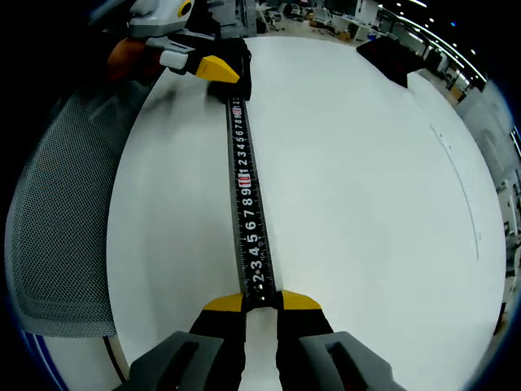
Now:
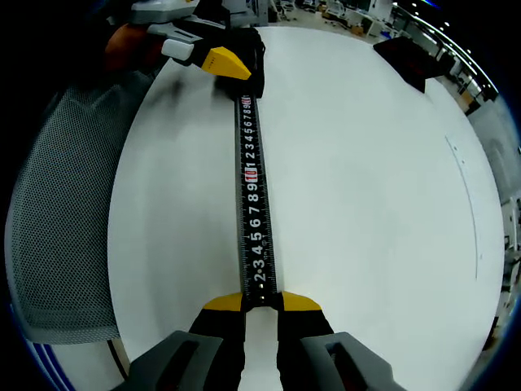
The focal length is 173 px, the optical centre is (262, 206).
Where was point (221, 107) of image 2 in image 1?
[213, 111]
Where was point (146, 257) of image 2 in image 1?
[144, 253]
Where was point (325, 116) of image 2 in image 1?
[311, 115]
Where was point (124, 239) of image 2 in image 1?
[123, 238]
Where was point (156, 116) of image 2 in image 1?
[153, 122]
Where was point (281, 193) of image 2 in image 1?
[271, 186]
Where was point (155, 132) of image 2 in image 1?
[153, 137]
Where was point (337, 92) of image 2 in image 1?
[322, 93]
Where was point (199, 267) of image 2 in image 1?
[194, 260]
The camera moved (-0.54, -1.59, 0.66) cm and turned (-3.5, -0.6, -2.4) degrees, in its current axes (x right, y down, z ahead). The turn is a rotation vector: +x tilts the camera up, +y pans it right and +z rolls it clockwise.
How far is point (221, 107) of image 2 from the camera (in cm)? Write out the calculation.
Same point in image 1: (213, 111)
Lens distortion: too large to triangulate
Estimated depth: about 17.7 cm
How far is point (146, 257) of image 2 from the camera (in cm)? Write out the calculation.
Same point in image 1: (144, 253)
Lens distortion: too large to triangulate
Estimated depth: about 13.5 cm
